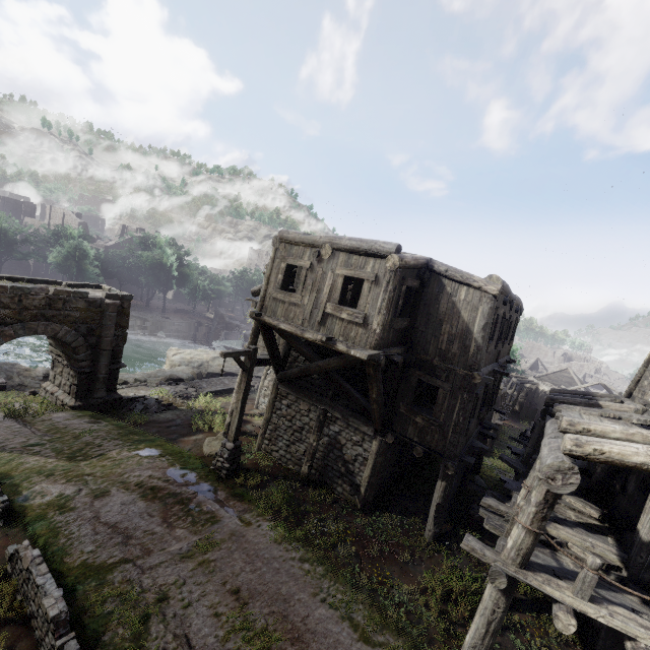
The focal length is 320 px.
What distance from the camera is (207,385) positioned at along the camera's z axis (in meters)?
24.0

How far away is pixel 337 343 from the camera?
9508 millimetres

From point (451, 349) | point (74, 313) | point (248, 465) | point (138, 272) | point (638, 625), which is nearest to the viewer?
point (638, 625)

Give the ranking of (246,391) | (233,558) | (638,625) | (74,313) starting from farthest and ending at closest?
(74,313)
(246,391)
(233,558)
(638,625)

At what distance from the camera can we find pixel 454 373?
9.98 metres

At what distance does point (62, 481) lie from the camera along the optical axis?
376 inches

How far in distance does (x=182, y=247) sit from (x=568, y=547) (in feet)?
206

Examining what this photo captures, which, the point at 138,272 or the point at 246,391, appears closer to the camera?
the point at 246,391

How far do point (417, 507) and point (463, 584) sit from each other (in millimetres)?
3819

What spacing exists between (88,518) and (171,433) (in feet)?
20.8

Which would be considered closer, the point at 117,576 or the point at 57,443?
the point at 117,576

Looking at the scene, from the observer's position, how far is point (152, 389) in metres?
20.7

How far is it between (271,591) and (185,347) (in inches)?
1684

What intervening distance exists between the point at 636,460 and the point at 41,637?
10586mm

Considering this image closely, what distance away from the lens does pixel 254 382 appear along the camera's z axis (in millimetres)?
27031

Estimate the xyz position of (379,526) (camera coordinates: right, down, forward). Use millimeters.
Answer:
(1741, 6460, 10414)

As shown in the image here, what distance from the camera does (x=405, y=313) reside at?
33.6 ft

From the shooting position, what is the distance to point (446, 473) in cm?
992

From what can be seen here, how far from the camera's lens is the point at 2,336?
1254 cm

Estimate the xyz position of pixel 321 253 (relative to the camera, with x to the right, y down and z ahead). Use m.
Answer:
(-0.11, -2.24, 10.17)

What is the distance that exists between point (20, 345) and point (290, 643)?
1406 inches

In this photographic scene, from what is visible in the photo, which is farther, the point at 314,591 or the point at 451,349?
the point at 451,349

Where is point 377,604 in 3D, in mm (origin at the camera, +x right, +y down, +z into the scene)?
(1237, 6618, 7688)
